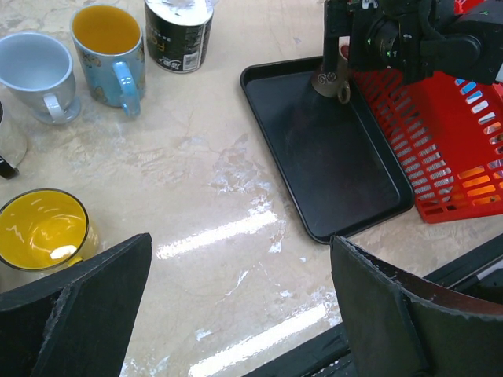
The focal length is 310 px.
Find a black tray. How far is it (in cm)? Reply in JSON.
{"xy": [343, 174], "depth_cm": 55.4}
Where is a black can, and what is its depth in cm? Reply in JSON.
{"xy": [177, 46], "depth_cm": 47.2}
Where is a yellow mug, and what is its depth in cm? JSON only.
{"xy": [48, 233], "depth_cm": 37.9}
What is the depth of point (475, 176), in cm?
44.9
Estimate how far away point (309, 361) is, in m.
0.43
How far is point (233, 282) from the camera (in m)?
0.44
